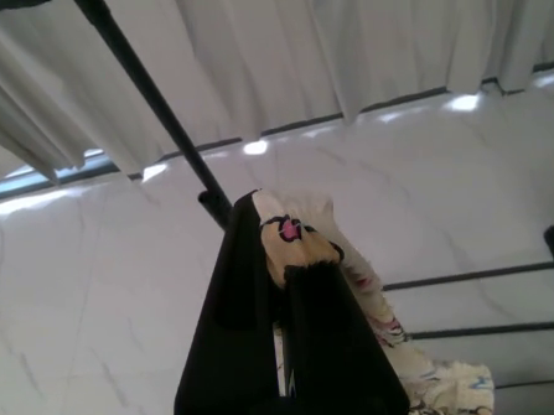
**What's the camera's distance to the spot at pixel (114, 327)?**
The spot at pixel (114, 327) sits about 1385 mm away.

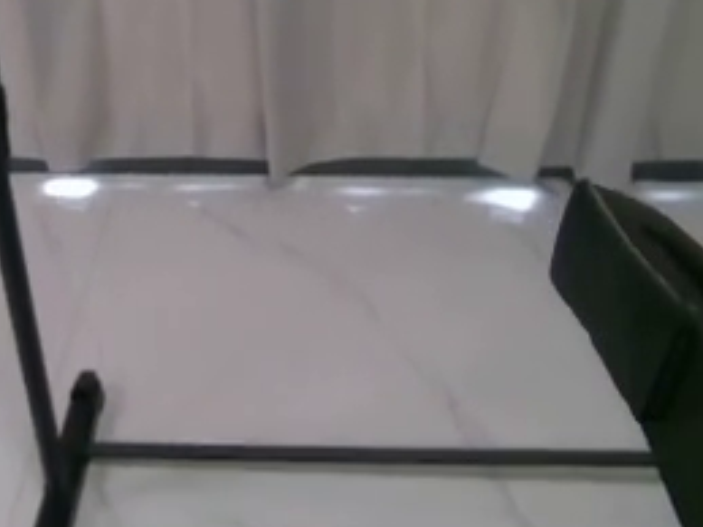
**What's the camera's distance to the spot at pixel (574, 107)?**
The spot at pixel (574, 107) sits about 1582 mm away.

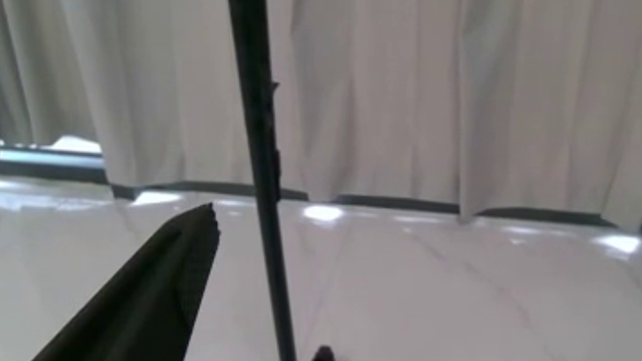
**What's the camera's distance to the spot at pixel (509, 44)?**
The spot at pixel (509, 44) sits about 1363 mm away.

